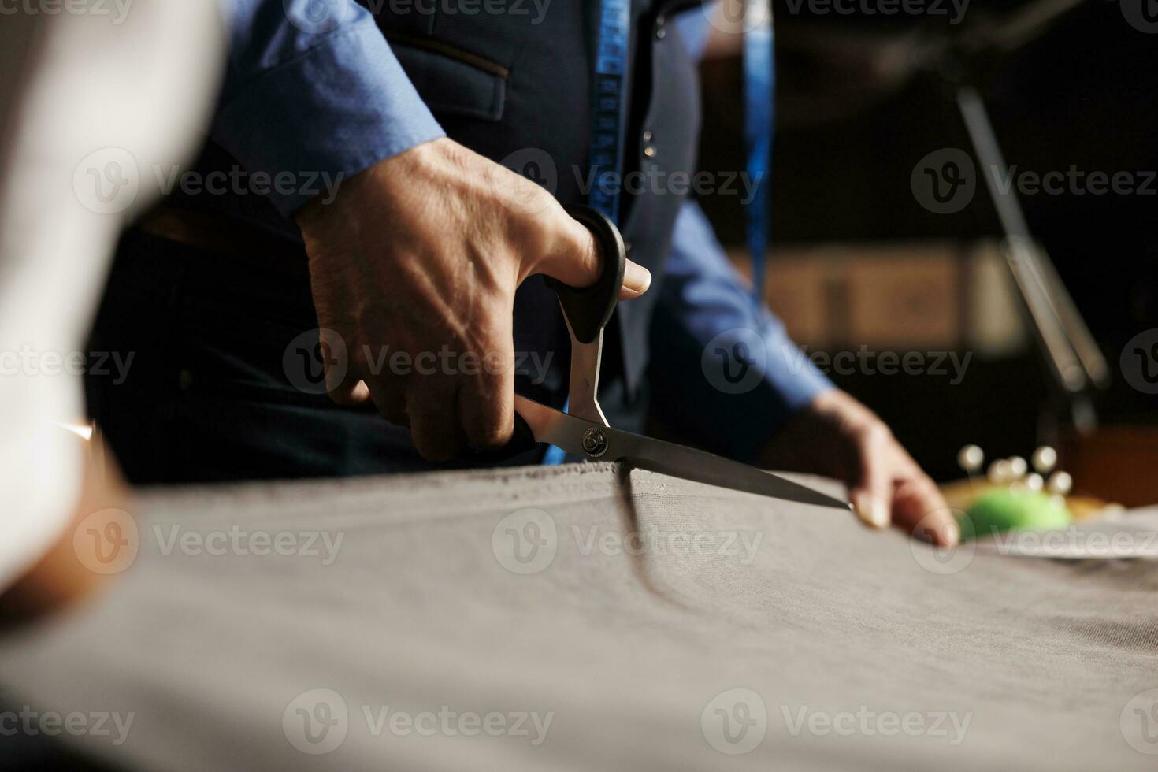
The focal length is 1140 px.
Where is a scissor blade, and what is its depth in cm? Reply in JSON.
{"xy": [666, 458], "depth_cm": 58.3}
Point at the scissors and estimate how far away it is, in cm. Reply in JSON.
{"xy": [585, 399], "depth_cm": 60.1}
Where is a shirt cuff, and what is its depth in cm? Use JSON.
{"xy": [324, 115], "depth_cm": 54.0}
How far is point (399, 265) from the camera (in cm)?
52.5
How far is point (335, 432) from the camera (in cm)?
67.4
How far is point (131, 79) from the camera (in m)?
0.391
